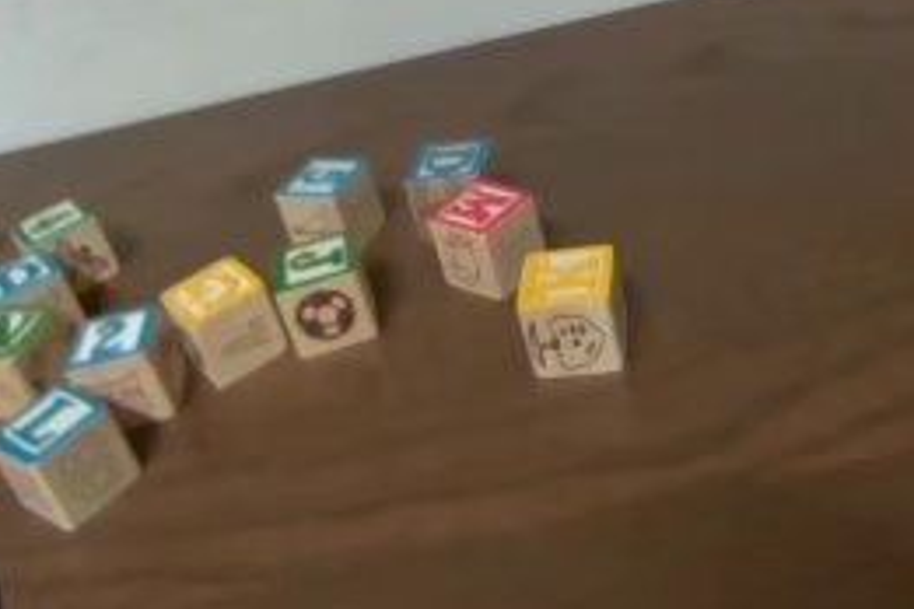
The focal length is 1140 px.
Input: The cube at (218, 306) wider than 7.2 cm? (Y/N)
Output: N
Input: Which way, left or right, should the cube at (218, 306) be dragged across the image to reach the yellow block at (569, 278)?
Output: right
